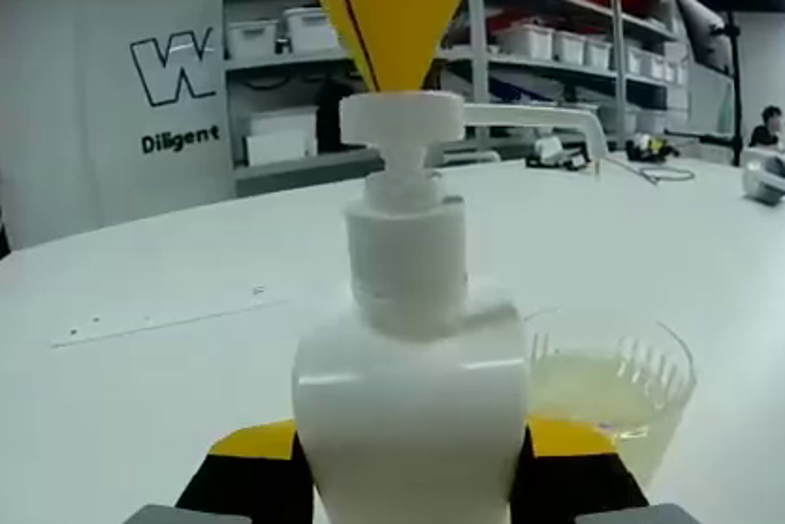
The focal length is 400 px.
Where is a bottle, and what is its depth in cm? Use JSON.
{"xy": [413, 376], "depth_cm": 8.7}
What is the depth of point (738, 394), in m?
0.20
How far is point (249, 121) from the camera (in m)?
2.13
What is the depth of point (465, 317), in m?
0.10
